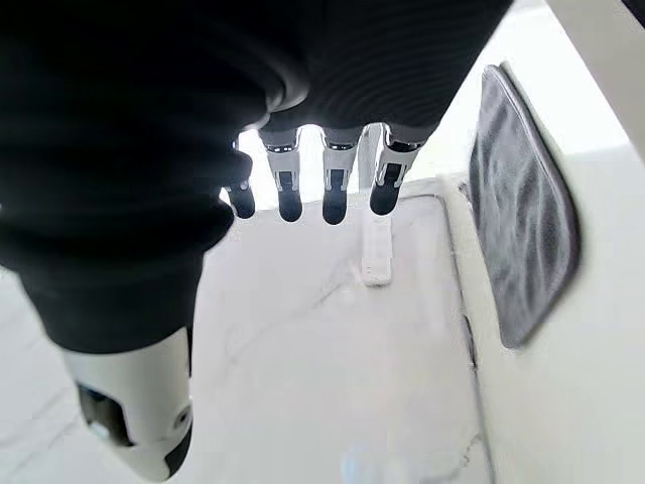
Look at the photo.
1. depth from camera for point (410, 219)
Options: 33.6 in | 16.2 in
33.6 in
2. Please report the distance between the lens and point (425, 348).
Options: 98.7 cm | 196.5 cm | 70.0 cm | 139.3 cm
70.0 cm
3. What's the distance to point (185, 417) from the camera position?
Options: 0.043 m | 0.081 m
0.081 m
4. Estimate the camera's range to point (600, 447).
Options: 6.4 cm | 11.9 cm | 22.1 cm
22.1 cm
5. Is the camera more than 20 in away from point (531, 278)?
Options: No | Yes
No
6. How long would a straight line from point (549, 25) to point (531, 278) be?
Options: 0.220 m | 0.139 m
0.220 m
